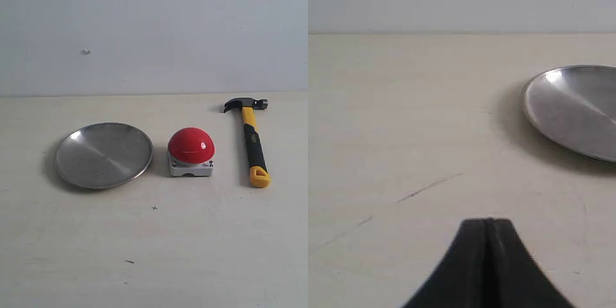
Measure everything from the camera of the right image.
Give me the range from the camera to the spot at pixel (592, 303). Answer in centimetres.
29.5 cm
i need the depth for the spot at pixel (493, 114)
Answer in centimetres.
48.2 cm
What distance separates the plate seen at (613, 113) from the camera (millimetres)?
485 mm
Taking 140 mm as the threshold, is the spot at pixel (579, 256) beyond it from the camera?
yes
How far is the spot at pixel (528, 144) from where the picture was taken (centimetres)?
43.7 cm
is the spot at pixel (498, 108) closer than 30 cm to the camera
no
